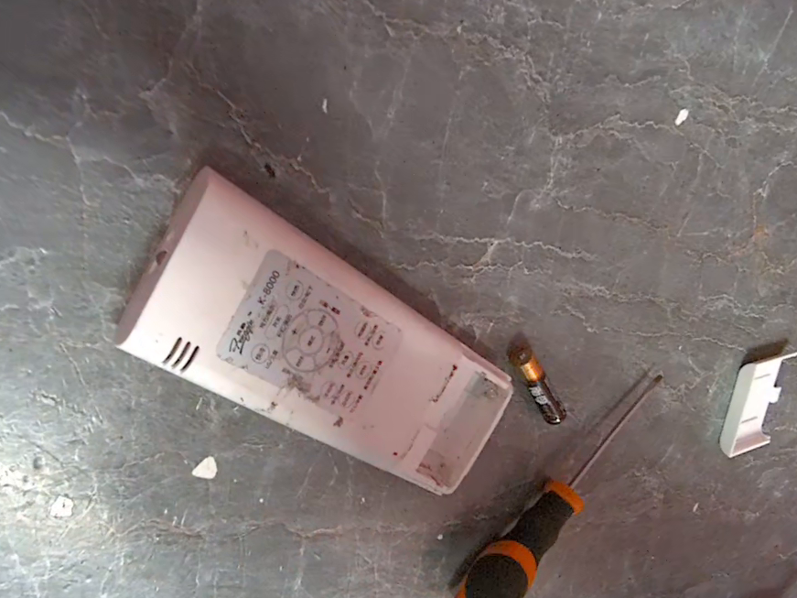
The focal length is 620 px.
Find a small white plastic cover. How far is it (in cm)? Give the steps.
Position in the image: (755, 382)
Opposite edges: (739, 454), (768, 358)
Size in pixels = sqrt((768 - 739)**2 + (454 - 358)**2) = 100 px
True size ~ 5.6 cm
Depth = focal length * true size / size in pixels = 620 * 5.6 / 100 = 34.7 cm
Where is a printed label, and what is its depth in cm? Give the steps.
Position in the image: (304, 336)
Opposite edges: (287, 386), (338, 290)
Size in pixels = sqrt((338 - 287)**2 + (386 - 290)**2) = 109 px
True size ~ 3.4 cm
Depth = focal length * true size / size in pixels = 620 * 3.4 / 109 = 19.3 cm
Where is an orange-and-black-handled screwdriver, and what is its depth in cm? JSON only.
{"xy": [505, 565], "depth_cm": 28.6}
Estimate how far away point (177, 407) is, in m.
0.208
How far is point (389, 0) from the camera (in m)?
0.192
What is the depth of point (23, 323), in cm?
17.8
